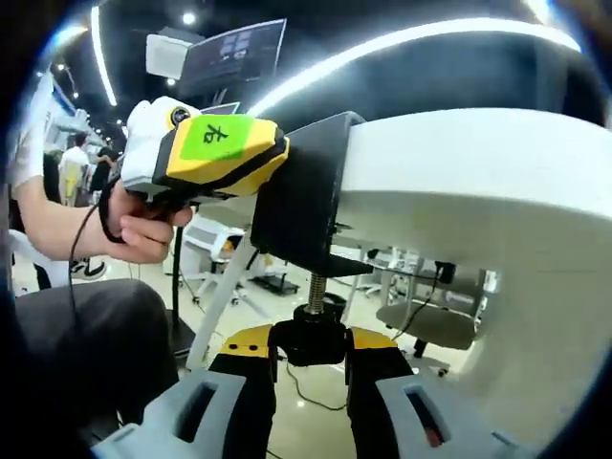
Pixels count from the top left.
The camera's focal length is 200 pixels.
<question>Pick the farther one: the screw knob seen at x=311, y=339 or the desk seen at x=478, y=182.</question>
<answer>screw knob</answer>
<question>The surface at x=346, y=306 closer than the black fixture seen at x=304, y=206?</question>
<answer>No</answer>
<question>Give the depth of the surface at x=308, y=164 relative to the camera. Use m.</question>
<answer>0.068</answer>
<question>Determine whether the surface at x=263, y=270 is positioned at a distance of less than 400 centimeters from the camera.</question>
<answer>Yes</answer>
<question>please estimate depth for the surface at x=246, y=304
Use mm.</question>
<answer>1516</answer>
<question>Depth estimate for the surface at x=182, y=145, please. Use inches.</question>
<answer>2.6</answer>
